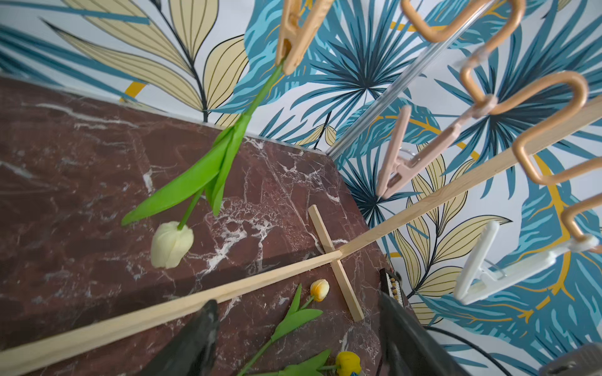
**hmm, the cream-white tulip located at (318, 290)... left of my hand or right?**
Right, judging by the image.

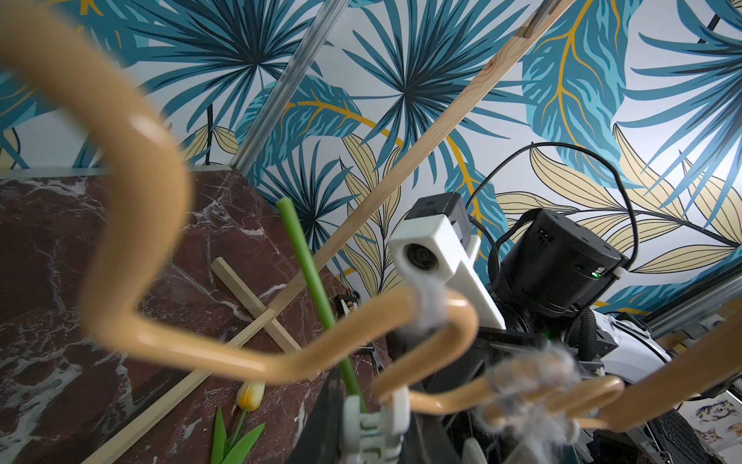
**hmm, the yellow tulip located at (251, 392)... left of my hand or right?**
Left, judging by the image.

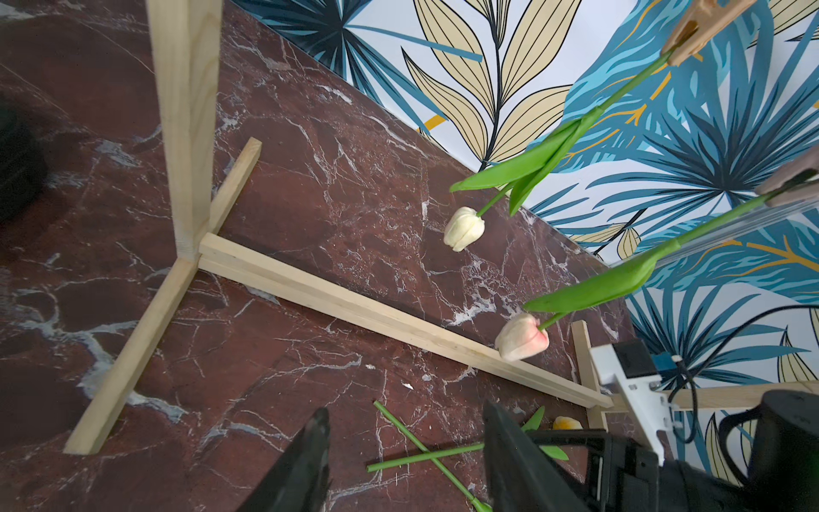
**hmm, the stem located at (459, 450)... left of my hand or right?**
Right, judging by the image.

